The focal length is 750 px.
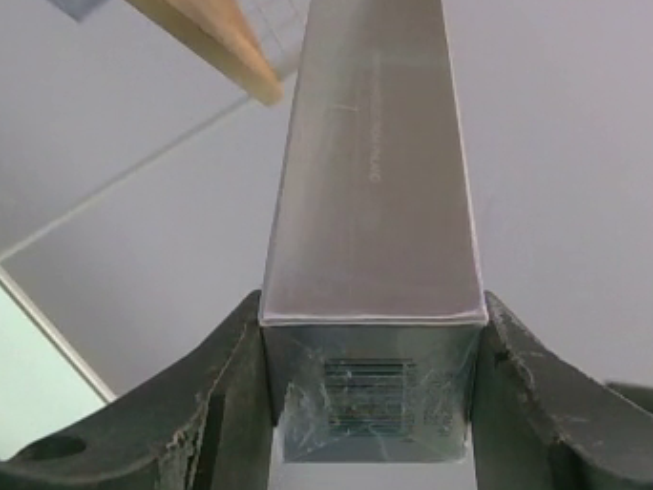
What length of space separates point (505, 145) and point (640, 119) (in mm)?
103

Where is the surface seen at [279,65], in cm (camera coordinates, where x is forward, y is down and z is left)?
(30.7, -7.4, 1.9)

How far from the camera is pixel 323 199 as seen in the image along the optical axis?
0.143 meters

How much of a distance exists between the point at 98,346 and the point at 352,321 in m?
0.523

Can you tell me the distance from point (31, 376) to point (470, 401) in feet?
1.384

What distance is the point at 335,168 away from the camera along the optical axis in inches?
5.88

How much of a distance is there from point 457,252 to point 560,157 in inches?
17.61

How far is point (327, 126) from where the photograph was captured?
0.160m

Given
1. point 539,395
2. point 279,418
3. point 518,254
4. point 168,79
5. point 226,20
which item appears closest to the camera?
point 539,395

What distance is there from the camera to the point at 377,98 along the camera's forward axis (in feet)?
0.550

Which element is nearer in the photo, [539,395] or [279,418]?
[539,395]

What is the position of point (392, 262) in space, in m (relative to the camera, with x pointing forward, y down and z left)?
(0.130, 0.003, -0.012)

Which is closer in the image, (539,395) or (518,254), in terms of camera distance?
(539,395)

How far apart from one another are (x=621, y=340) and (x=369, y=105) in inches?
20.24

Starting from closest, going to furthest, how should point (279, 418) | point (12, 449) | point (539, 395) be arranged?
point (539, 395), point (279, 418), point (12, 449)

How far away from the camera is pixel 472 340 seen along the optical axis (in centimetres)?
11.8

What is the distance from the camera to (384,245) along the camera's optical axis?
0.438 ft

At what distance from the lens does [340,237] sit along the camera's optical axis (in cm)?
13.6

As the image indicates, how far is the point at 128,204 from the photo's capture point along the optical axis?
22.11 inches

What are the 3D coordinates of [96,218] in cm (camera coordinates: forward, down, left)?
(56.5, -2.0, 16.9)

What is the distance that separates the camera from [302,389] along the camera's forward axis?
0.132 m

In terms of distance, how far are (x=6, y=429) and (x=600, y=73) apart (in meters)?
0.451

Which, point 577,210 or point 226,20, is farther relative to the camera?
point 577,210
